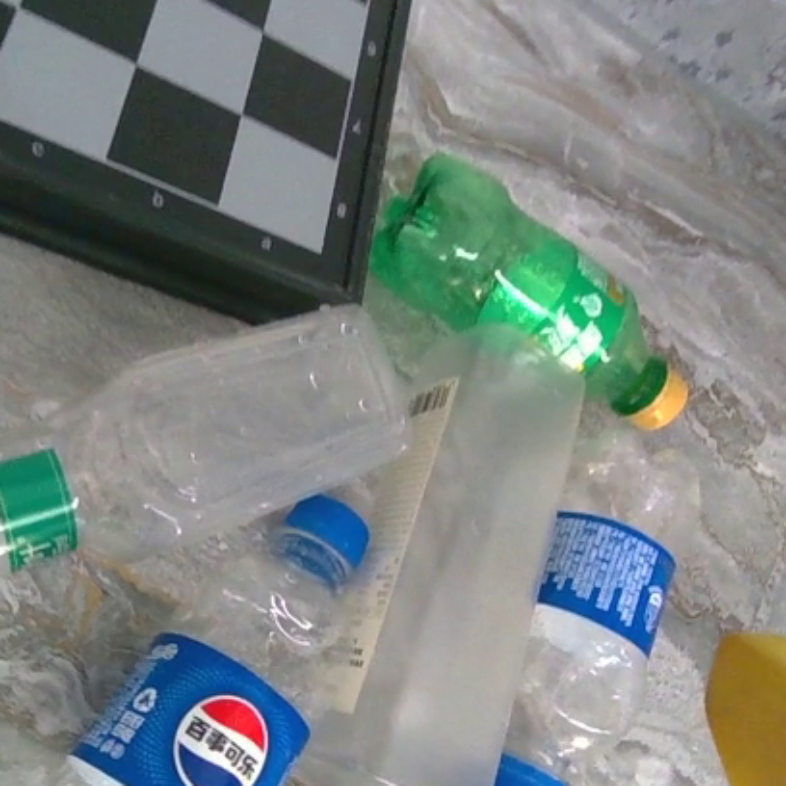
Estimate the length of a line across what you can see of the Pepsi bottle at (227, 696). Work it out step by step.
Actual size ≈ 5.3 cm
Edge pixels: (145, 653), (307, 738)
Apparent size = √((307 - 145)² + (738 - 653)²) = 183 px
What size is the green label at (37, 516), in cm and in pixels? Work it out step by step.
Actual size ≈ 3.0 cm
Edge pixels: (23, 455), (48, 558)
Apparent size = √((48 - 23)² + (558 - 455)²) = 106 px
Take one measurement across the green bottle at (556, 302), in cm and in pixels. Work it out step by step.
Actual size ≈ 15.5 cm
Edge pixels: (390, 203), (680, 377)
Apparent size = √((680 - 390)² + (377 - 203)²) = 338 px
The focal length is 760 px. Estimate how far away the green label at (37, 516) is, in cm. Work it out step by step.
Distance = focal length × actual size / apparent size = 760 × 3.0 / 106 = 21.5 cm
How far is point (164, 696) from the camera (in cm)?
20.6
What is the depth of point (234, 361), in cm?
23.2
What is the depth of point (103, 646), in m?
0.247
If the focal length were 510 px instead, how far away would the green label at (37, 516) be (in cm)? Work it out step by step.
Distance = focal length × actual size / apparent size = 510 × 3.0 / 106 = 14.4 cm
